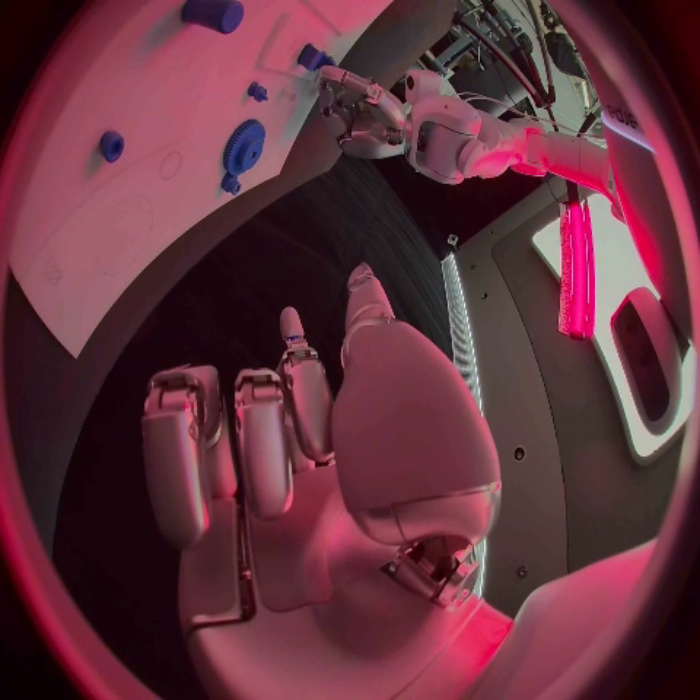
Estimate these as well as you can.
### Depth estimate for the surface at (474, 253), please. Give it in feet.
8.7 ft

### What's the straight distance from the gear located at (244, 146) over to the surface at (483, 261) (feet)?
10.5 ft

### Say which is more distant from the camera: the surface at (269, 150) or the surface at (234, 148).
The surface at (269, 150)

